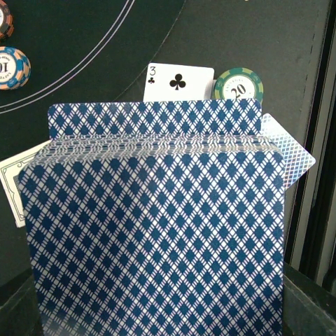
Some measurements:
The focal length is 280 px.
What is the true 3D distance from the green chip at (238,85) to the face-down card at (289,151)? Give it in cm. ~7.4 centimetres
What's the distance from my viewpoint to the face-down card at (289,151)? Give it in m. Somewhere near 0.247 metres.
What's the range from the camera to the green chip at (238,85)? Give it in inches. Somewhere near 9.1 inches.
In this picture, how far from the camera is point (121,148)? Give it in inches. Point (121,148) sits about 2.7 inches away.
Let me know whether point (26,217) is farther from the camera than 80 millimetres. No.
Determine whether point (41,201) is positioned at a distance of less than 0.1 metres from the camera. Yes.
